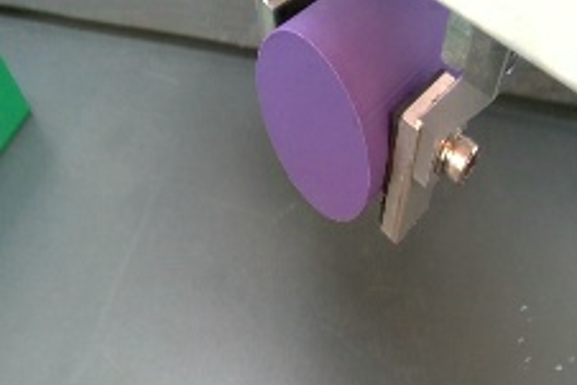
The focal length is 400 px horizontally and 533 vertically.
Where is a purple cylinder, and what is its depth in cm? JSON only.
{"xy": [333, 80], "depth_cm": 11.0}
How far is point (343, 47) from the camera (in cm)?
11.2
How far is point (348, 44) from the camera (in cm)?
11.3
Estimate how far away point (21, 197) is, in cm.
21.7
